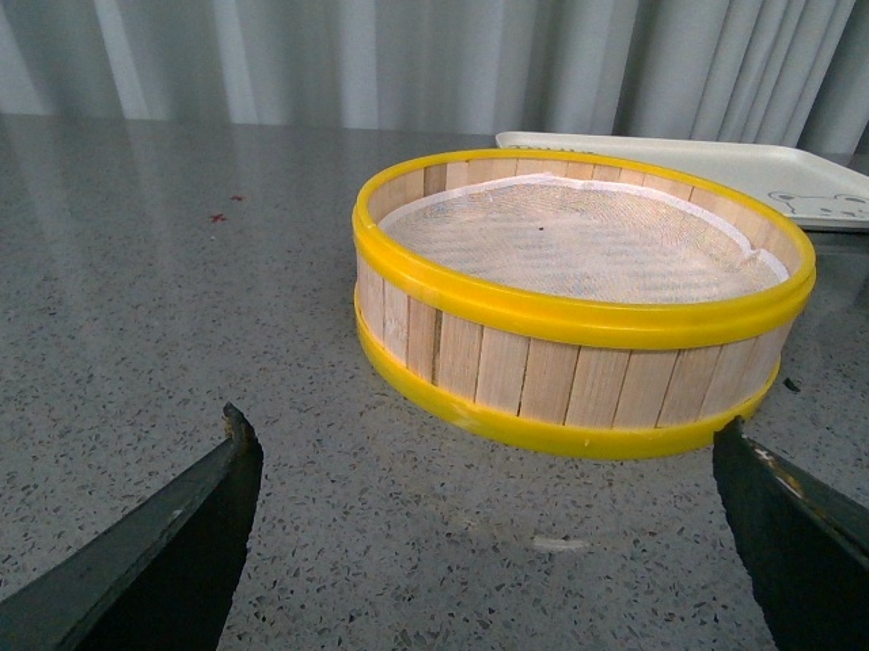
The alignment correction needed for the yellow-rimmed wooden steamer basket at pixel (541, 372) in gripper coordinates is 3 cm to the right and 4 cm down.
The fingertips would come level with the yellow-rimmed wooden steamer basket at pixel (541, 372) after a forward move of 8 cm.
